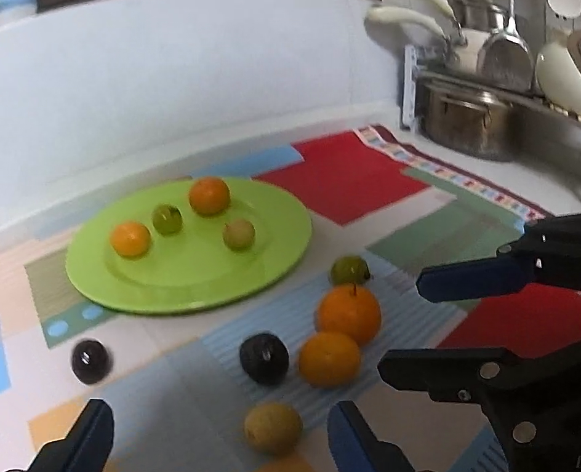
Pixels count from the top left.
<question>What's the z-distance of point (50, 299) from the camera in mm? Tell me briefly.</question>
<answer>That's 266 millimeters.</answer>
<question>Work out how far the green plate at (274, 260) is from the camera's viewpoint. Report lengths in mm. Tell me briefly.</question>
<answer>Maybe 285 millimeters.</answer>
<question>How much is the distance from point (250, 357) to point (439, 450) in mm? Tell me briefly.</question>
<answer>Close to 117 millimeters.</answer>
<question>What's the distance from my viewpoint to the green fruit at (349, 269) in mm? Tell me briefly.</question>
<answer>Its depth is about 268 millimeters.</answer>
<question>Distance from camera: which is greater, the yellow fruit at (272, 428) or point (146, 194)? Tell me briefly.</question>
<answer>Looks like point (146, 194).</answer>
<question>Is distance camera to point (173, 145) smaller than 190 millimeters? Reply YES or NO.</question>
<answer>NO</answer>
